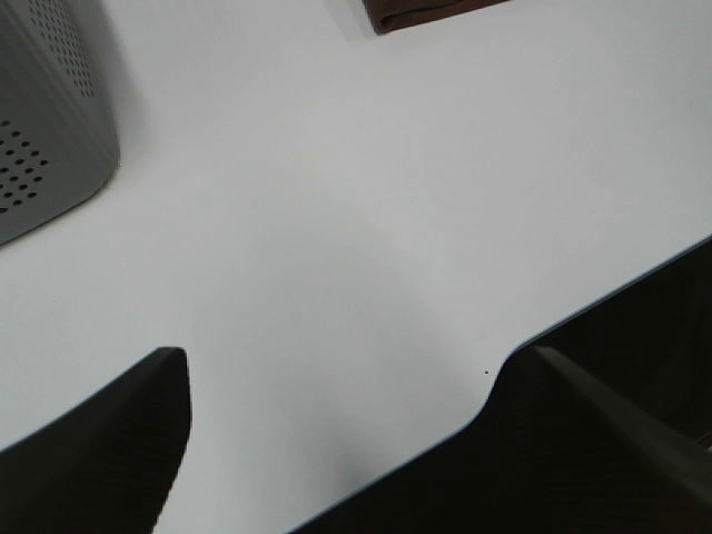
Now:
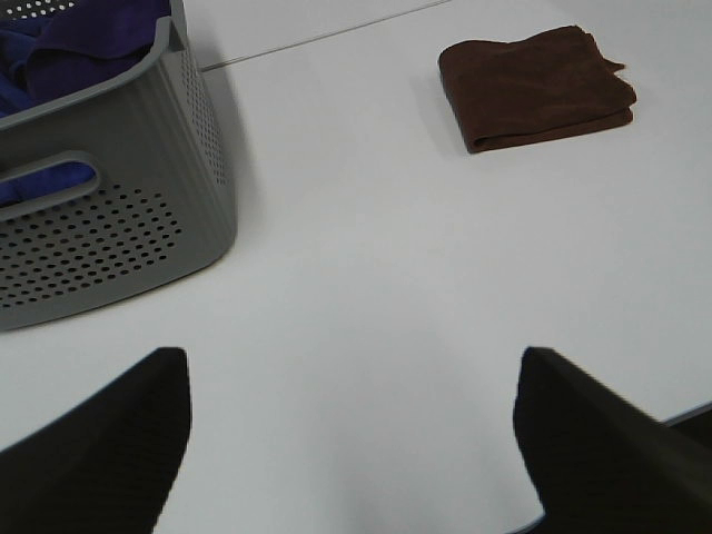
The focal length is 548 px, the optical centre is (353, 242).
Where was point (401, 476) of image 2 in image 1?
[338, 400]
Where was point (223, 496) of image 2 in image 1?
hidden
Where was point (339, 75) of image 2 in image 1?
out of view
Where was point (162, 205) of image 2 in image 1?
[15, 134]
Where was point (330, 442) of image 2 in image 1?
[261, 376]
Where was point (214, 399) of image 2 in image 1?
[124, 348]
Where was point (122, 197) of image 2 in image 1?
out of view
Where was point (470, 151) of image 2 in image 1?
[377, 32]
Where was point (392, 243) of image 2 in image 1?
[302, 149]
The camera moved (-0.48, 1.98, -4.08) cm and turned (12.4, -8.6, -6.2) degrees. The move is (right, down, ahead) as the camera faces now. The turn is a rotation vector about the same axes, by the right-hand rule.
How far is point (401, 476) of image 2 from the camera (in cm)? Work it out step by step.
In image 1: (338, 400)
Lens distortion: small
With the camera's turn undone = (338, 400) rotated by (-12.4, 8.6, 6.2) degrees = (398, 542)
Shift in y = 542 - 476 = 66 px
Pixels from centre = 542 - 242 = 300 px
Depth = (focal length · move down - pixels from centre · move ahead) / shift = (548 · 1.98 - 300 · (-4.08)) / 66 = (1085.04 - (-1224)) / 66 = 2309.04 / 66 = 35.0 cm
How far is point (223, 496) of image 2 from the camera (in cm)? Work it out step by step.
In image 1: hidden, so can't triangulate
Depth by eye ≈ 35.3 cm
